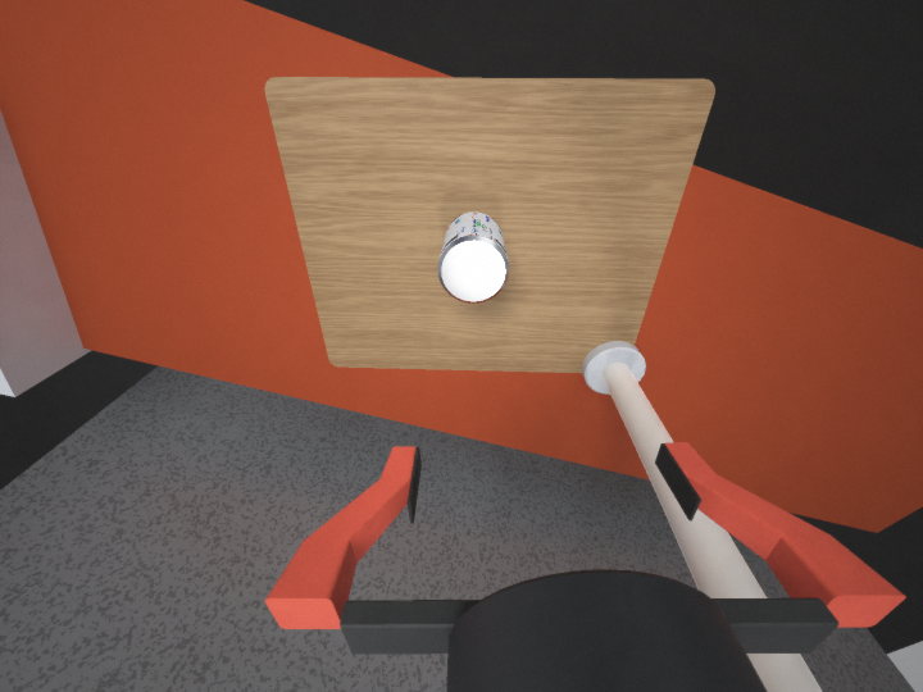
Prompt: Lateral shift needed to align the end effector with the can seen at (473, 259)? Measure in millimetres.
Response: left by 21

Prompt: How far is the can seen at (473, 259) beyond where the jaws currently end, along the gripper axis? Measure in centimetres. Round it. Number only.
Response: 25

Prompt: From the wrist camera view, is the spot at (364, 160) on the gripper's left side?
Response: yes

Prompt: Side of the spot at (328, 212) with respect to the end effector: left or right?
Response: left

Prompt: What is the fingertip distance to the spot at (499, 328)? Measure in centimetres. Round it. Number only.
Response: 39

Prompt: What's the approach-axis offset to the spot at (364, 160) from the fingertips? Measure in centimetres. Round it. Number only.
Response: 36

